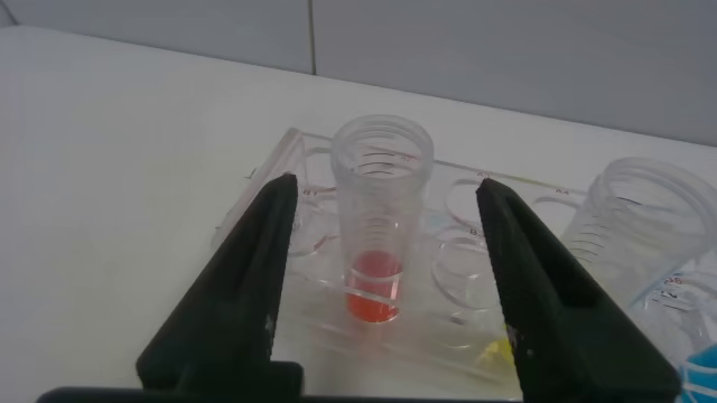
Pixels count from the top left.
In this picture, how far from the camera is the point at <383, 357>?
Options: 7.8 cm | 18.5 cm | 12.0 cm | 5.1 cm

18.5 cm

From the camera, how far is the point at <50, 250>?
Options: 23.0 cm | 44.4 cm

23.0 cm

Between the point at <568, 88> and the point at <163, 18>, which is at greater depth?
Options: the point at <163, 18> | the point at <568, 88>

the point at <163, 18>

Tell me the distance from the viewpoint to the point at <371, 49>.
Options: 34.2 cm | 18.3 cm

34.2 cm

is the point at <527, 52> closer than 16 cm to the camera
Options: Yes | No

No

What is the depth value of the point at <26, 178>?
Options: 27.4 cm | 13.3 cm | 3.1 cm | 6.5 cm

27.4 cm

Can you estimate how far the point at <371, 49> is from the point at <568, 88>?
Options: 17.8 cm | 28.7 cm | 11.0 cm | 46.3 cm

17.8 cm

